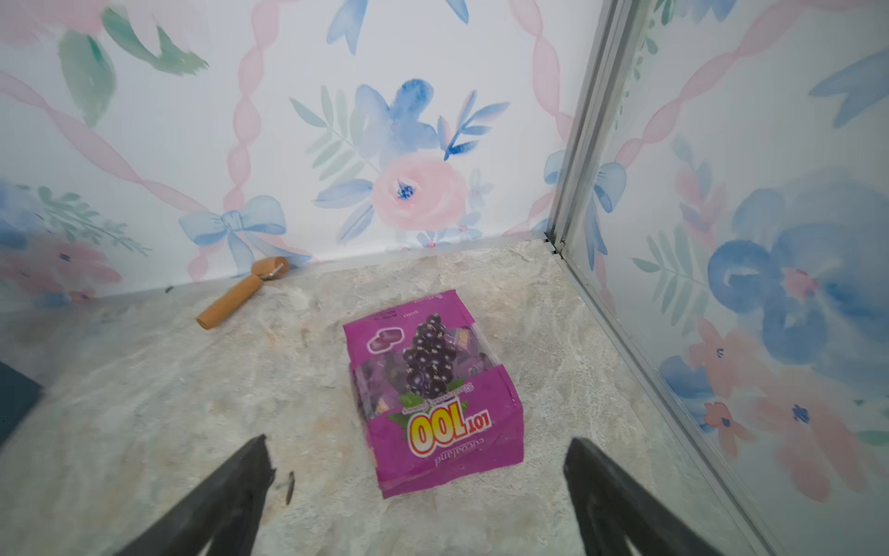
Would the wooden roller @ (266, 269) remain out ahead of the end effector after it moves 0.9 m forward? Answer yes or no.
no
Left of the end effector or right of it, where's the wooden roller? Reply in plain English.
Left, I think.
